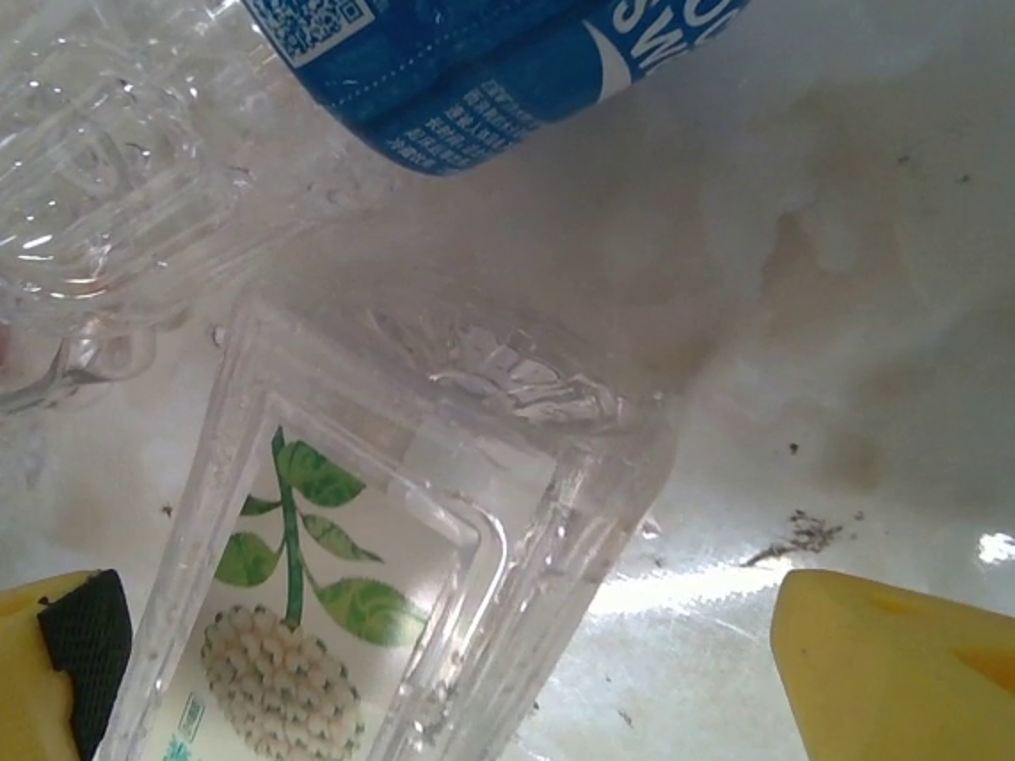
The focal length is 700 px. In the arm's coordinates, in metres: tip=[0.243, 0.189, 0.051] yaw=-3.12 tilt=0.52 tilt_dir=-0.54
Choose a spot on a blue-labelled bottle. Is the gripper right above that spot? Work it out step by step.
Blue-labelled bottle: at (500, 15)
Where the gripper would land: (451, 606)
Offset right in the picture ≈ 0.010 m
Offset up in the picture ≈ 0.071 m
Picture right, in the arm's axes = (cos(yaw), sin(yaw)) = (cos(-3.12), sin(-3.12)) = (-1.000, -0.022)
Picture up, in the arm's axes = (-sin(yaw), cos(yaw)) = (0.022, -1.000)
Move = offset right * picture right + offset up * picture up = 0.010 * (-1.000, -0.022) + 0.071 * (0.022, -1.000) = (-0.008, -0.071) m
New position = tip + move = (0.243, 0.189) + (-0.008, -0.071) = (0.235, 0.118) m
Distance to move = sqrt((-0.008)^2 + (-0.071)^2) = 0.071 m
Lined up (within 0.02 m)? 0.071 >= 0.02, so no
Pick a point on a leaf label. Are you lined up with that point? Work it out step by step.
Leaf label: at (395, 568)
Where the gripper would land: (451, 606)
Offset right in the picture ≈ 0.001 m
Offset up in the picture ≈ 0.014 m
Picture right, in the arm's axes = (cos(yaw), sin(yaw)) = (cos(-3.12), sin(-3.12)) = (-1.000, -0.022)
Picture up, in the arm's axes = (-sin(yaw), cos(yaw)) = (0.022, -1.000)
Move = offset right * picture right + offset up * picture up = 0.001 * (-1.000, -0.022) + 0.014 * (0.022, -1.000) = (-0.001, -0.014) m
New position = tip + move = (0.243, 0.189) + (-0.001, -0.014) = (0.242, 0.175) m
Distance to move = sqrt((-0.001)^2 + (-0.014)^2) = 0.014 m
Lined up (within 0.02 m)? 0.014 < 0.02, so yes
